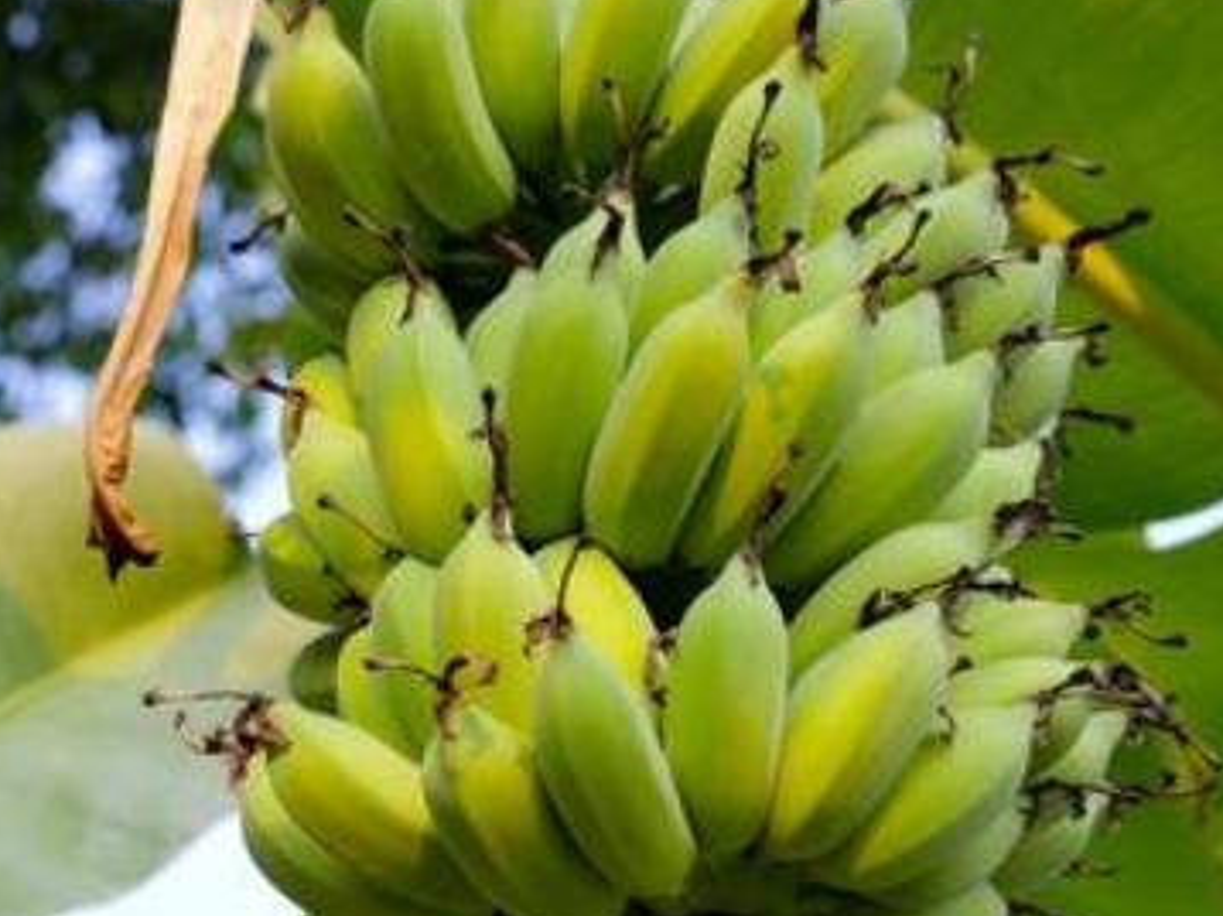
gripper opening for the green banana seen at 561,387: 0.04 m
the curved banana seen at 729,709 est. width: 0.04 m
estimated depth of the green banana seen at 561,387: 1.83 m
